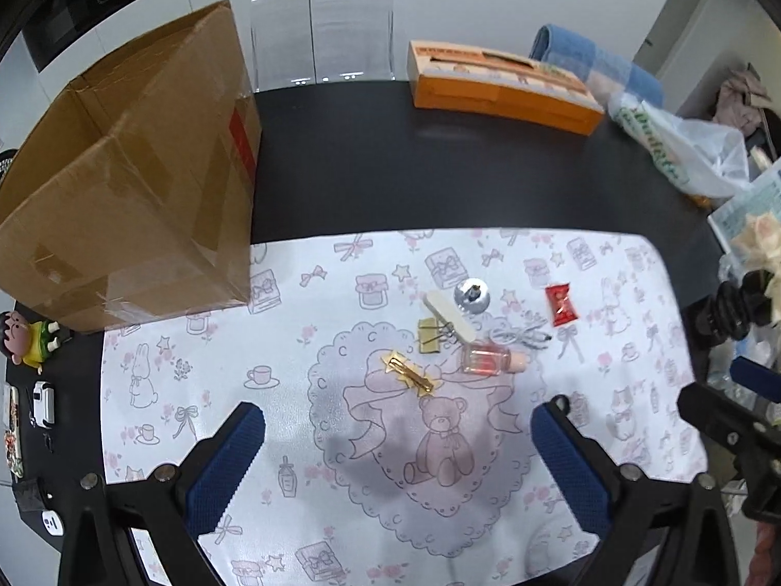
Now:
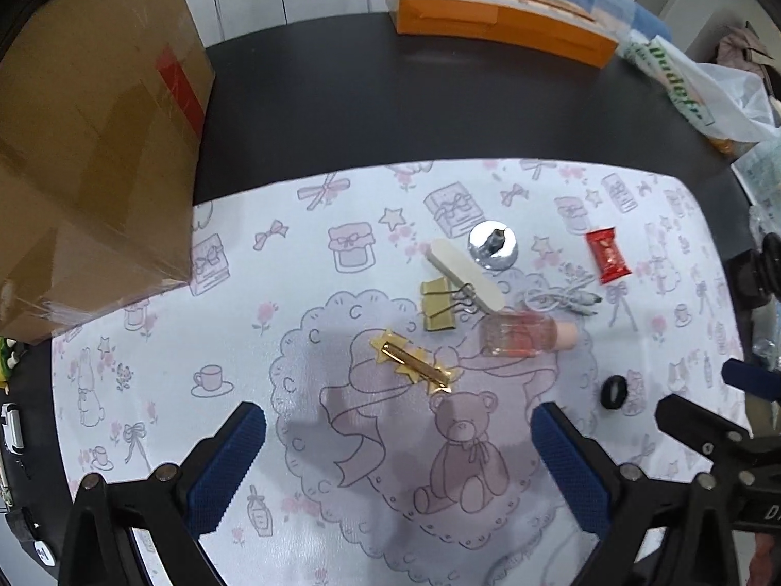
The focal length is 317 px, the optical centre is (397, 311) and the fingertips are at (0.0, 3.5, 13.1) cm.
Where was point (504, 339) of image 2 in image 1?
[473, 362]
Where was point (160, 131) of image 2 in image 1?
[233, 184]
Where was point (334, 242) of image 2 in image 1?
[359, 286]
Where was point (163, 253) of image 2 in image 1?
[234, 280]
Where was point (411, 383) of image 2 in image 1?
[407, 387]
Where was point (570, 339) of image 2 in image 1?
[521, 364]
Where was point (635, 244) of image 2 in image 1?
[589, 295]
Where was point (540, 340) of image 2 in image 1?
[500, 365]
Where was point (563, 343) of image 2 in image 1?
[516, 367]
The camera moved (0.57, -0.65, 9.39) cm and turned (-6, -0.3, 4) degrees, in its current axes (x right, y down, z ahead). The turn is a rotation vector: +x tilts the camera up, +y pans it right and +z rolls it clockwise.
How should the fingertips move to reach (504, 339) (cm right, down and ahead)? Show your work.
In image 1: (473, 362)
Lens distortion: small
Corrected for the turn = (473, 362) rotated by (6, 0.3, -4) degrees = (476, 323)
Shift in x = 476 - 504 = -28 px
Pixels from centre = 476 - 397 = 79 px
Depth = (focal length * move right - pixels from centre * move ahead) / shift = (317 * 0.57 - 79 * 9.39) / (-28) = (180.69 - 741.81) / (-28) = -561.12 / (-28) = 20.0 cm
Right of the camera ~ 7.0 cm
Down from the camera ~ 1.9 cm
From the fingertips = (right, down, depth) - fingertips = (7.0, 1.9, 20.0) - (0.0, 3.5, 13.1) = (7.0, -1.6, 6.9) cm
Between the fingers? no
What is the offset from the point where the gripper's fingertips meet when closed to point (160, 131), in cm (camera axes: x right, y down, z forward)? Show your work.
In image 1: (233, 184)
Lens distortion: too large to triangulate
Estimated depth ~ 15.5 cm
Right of the camera ~ -17.4 cm
Down from the camera ~ -13.3 cm
From the fingertips = (right, down, depth) - fingertips = (-17.4, -13.3, 15.5) - (0.0, 3.5, 13.1) = (-17.4, -16.8, 2.4) cm
Between the fingers? no
